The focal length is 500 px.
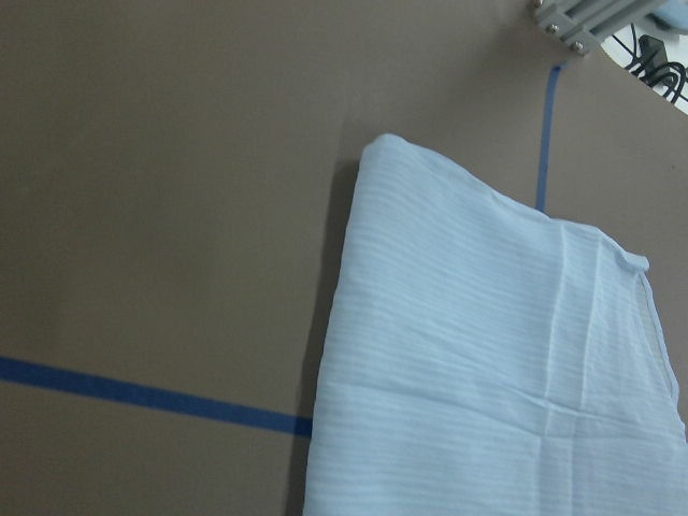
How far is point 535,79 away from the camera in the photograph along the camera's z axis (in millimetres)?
428

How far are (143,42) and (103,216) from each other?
0.331 feet

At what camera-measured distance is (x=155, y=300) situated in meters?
0.250

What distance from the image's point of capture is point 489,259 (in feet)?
1.191

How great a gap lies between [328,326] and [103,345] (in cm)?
12.0

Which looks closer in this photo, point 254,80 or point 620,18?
point 254,80

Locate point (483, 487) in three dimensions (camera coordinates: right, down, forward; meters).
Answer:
(0.089, 0.146, 0.322)

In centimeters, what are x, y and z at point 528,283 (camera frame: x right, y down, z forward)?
(13.7, 1.7, 37.3)

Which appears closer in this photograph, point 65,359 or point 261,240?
point 65,359

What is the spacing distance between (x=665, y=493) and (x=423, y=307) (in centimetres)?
27.6

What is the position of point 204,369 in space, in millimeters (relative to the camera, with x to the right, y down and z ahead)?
(-71, 55, 256)

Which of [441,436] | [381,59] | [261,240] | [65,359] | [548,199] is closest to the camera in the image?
[65,359]

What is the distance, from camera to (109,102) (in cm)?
25.7

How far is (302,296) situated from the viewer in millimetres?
290

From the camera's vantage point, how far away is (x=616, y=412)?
0.398 meters

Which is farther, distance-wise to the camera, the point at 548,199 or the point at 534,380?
the point at 548,199

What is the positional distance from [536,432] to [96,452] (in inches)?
11.10

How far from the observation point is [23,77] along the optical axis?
0.240 metres

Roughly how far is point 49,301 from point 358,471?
17.7cm

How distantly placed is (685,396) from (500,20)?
0.367 m

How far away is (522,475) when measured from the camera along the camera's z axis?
13.39 inches

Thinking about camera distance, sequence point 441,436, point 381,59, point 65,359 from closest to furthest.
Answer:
point 65,359 → point 441,436 → point 381,59

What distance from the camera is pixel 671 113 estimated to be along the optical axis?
0.526m
